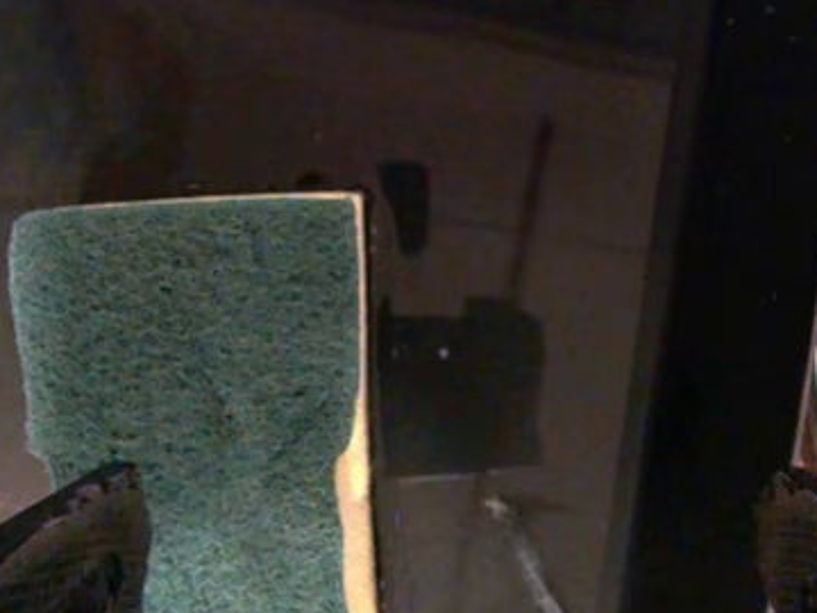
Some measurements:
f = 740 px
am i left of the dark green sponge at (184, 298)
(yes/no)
No
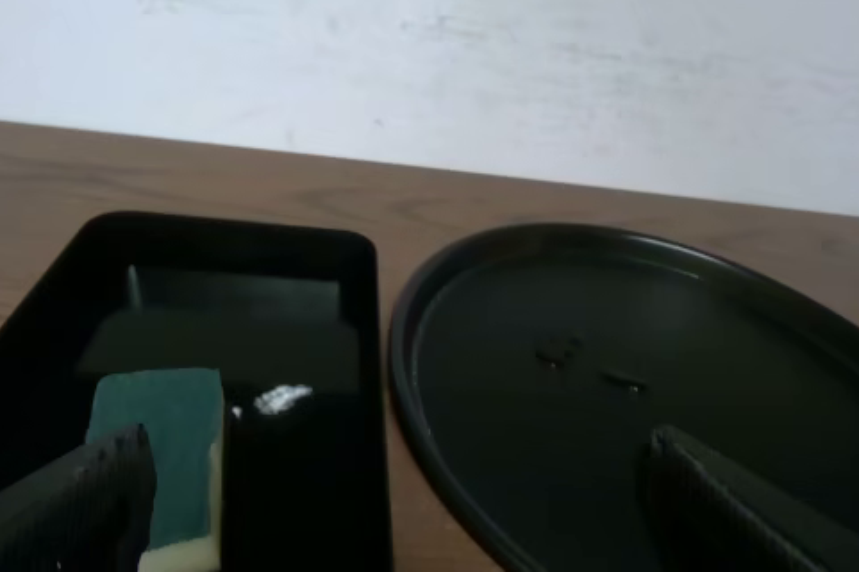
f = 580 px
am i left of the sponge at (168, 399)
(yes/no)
No
